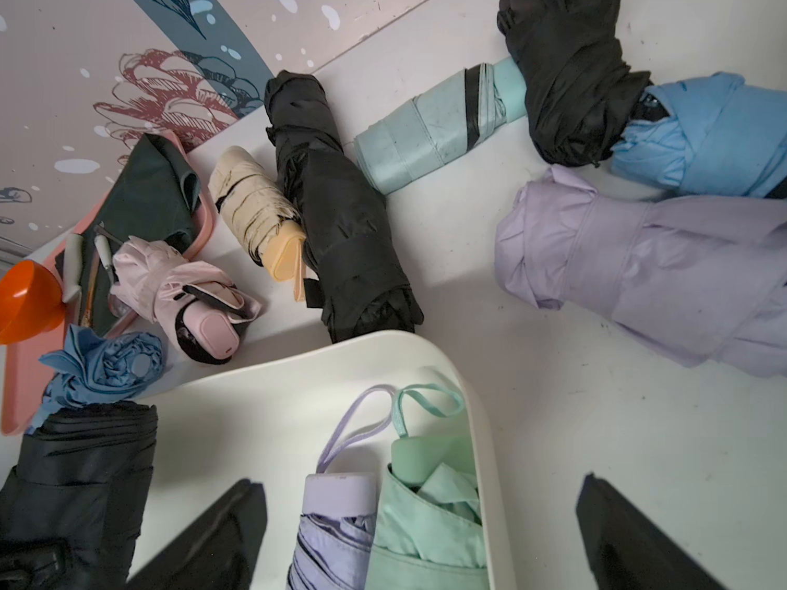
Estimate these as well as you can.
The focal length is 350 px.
TCP to the lilac fabric umbrella near (734, 280) along tool axis	9cm.
the lilac fabric umbrella near (734, 280) lateral side	Right.
gripper advance to level with the black umbrella near (365, 298)	15cm.
the black umbrella near (365, 298) side relative to gripper (left/right)	Left.
